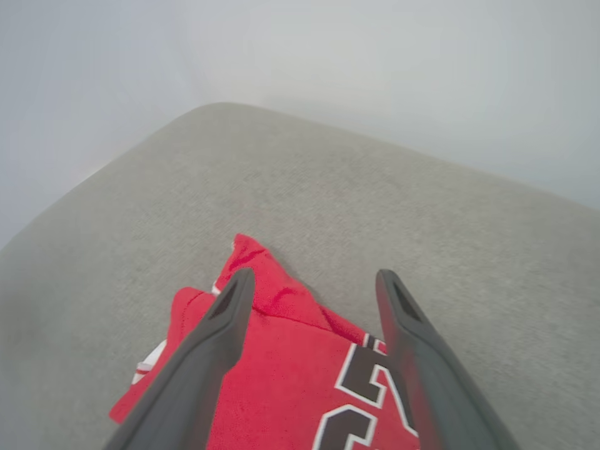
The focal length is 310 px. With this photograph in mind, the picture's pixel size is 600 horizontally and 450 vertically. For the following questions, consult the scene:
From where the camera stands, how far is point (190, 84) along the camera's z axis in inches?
39.20

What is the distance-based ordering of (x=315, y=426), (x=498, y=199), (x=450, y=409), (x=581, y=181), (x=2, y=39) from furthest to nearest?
(x=2, y=39) > (x=581, y=181) > (x=498, y=199) > (x=315, y=426) > (x=450, y=409)

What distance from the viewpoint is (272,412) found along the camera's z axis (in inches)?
6.98

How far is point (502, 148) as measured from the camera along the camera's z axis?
469mm

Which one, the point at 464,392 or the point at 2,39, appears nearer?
the point at 464,392

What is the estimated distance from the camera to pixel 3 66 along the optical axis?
0.701m

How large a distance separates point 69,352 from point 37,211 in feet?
2.406

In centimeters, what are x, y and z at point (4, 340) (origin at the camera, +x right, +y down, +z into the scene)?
(-34.7, 13.6, 35.1)

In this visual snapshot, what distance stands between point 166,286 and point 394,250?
0.233 m

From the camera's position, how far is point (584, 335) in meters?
0.206

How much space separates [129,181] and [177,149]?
90mm

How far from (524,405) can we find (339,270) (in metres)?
0.167

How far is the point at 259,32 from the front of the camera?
0.654m

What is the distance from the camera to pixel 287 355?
19.7cm

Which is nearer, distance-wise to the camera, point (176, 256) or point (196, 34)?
point (176, 256)

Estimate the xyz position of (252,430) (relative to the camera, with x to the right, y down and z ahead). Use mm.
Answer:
(-29, 124, 177)

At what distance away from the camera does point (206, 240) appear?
13.73 inches

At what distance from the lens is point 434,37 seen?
1.441ft

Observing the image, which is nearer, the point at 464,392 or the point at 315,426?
the point at 464,392

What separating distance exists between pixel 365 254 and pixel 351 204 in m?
0.072

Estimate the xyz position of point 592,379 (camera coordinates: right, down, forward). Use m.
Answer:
(0.198, 0.104, 0.187)

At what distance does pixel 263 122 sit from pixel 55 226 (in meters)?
0.349

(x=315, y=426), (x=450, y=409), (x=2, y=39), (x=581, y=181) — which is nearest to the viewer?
(x=450, y=409)
